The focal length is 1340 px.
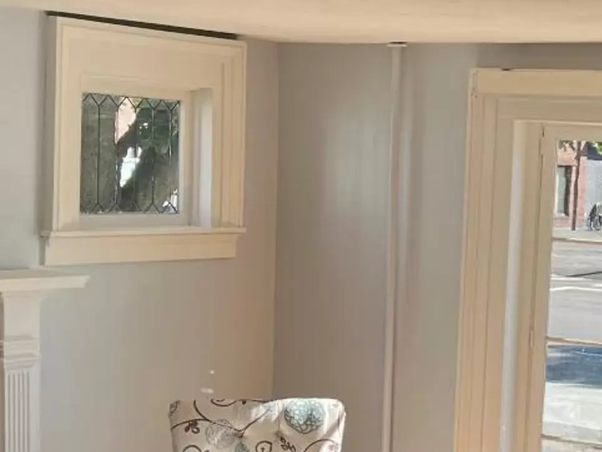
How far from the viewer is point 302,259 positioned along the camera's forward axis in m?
5.87

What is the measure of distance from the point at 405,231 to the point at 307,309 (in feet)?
2.05

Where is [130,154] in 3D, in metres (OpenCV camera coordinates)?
(-0.66, -0.27, 5.42)

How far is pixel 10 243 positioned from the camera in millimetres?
4883

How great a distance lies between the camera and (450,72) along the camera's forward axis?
17.7 ft

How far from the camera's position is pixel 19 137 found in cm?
490

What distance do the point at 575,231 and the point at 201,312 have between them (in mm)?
1586

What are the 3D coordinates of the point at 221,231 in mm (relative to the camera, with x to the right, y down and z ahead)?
(-319, 28, 5618)

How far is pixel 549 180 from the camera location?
5240 millimetres

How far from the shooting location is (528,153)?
17.3 feet

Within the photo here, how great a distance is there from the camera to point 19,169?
4.90 meters

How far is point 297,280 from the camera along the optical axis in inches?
232

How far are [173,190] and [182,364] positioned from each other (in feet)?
2.35

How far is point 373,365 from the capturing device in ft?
18.5

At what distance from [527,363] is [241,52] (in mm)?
1718

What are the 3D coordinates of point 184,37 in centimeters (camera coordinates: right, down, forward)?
(-44, -72, 538)

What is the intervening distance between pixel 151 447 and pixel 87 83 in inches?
57.7

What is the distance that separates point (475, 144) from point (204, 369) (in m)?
1.48
